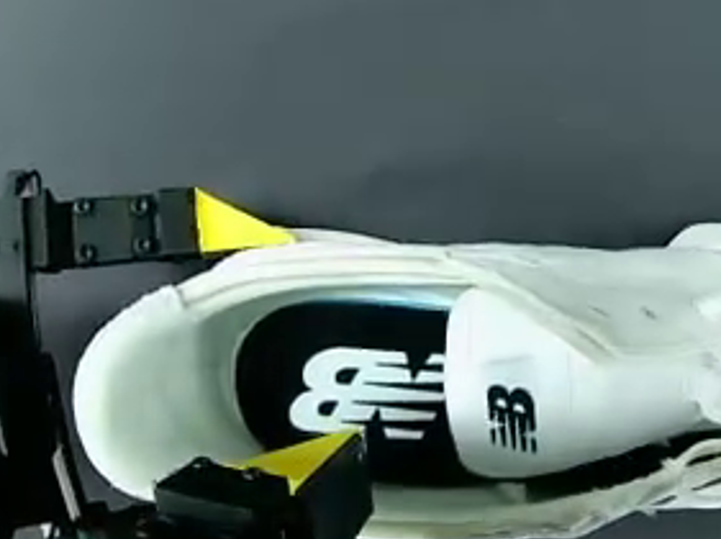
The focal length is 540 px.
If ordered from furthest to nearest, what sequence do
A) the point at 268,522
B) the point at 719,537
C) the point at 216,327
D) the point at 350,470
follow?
1. the point at 719,537
2. the point at 216,327
3. the point at 350,470
4. the point at 268,522

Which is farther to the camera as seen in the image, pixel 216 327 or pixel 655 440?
pixel 216 327

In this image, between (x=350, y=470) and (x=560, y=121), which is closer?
(x=350, y=470)

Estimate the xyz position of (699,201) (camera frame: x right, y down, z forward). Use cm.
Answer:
(13.4, -2.8, 18.4)

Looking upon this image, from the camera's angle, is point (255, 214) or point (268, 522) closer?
point (268, 522)

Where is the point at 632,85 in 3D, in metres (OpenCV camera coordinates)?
(0.106, -0.076, 0.189)

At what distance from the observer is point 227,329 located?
0.164 meters

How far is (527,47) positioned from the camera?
19.8cm

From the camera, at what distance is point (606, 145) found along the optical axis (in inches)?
7.55

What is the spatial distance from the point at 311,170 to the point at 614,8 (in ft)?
0.471

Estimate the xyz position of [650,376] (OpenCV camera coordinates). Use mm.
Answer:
(66, 26, 112)

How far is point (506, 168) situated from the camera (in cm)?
20.0

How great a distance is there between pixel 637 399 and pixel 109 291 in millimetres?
227

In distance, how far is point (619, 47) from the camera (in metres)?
0.189

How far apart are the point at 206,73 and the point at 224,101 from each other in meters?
0.018

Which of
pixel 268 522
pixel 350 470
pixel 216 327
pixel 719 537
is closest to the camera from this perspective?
pixel 268 522

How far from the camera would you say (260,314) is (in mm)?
171

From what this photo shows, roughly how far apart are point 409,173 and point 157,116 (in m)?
0.123

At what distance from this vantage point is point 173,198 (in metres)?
0.165

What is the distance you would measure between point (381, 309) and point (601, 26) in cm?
14.6

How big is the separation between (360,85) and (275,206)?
0.059m

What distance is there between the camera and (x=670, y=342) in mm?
109

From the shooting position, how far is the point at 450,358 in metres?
0.128
